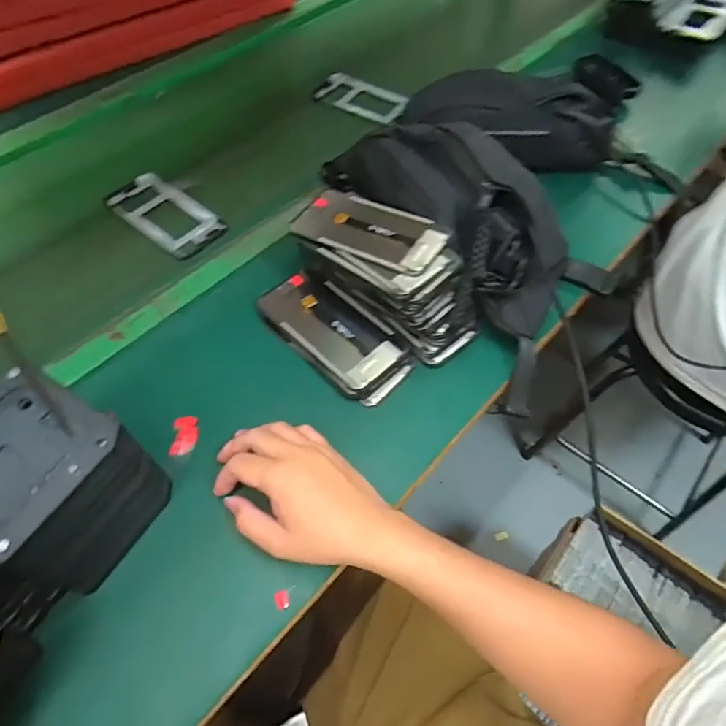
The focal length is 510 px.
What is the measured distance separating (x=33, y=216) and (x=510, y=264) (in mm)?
674

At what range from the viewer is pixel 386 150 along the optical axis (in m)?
0.528

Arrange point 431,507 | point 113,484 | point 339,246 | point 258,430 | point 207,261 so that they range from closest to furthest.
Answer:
point 113,484, point 258,430, point 339,246, point 207,261, point 431,507

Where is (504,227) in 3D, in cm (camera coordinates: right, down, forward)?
(14.1, -13.5, 50.4)

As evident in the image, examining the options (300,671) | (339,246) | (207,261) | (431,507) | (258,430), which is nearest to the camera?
(258,430)

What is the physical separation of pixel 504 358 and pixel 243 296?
28.9cm

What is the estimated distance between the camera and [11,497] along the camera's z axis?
1.055 ft

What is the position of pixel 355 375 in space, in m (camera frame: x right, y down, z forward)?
(-0.007, 0.011, 0.482)

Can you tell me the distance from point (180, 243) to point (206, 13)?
53.4cm

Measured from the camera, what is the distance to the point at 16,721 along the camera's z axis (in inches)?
13.60

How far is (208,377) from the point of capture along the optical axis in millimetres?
516

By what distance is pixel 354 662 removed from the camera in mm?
567

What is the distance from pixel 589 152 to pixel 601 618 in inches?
21.05

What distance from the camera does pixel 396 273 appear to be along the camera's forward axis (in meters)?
0.469

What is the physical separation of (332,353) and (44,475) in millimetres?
256

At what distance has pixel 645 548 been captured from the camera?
2.549 feet

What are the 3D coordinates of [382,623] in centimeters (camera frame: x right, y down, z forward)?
(2.2, 29.0, 56.3)

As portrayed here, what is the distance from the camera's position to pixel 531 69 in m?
0.821

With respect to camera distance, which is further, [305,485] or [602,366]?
[602,366]

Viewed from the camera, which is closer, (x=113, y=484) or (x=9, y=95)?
(x=113, y=484)

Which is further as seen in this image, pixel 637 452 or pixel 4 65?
pixel 637 452

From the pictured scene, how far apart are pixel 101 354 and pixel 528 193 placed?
0.453m

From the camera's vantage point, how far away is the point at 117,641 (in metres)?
0.389
